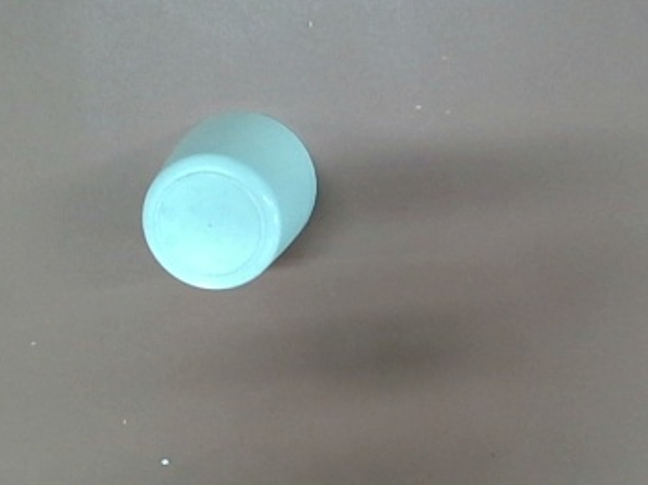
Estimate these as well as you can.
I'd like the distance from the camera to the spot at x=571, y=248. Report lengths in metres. 0.373 m
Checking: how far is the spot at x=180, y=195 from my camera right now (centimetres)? 29.2 cm
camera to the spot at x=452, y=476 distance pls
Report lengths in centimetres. 41.3 cm
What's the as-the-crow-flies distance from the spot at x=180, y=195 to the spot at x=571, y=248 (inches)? 8.1 in
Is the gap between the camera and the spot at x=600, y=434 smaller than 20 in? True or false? true
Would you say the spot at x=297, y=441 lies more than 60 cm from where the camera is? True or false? false
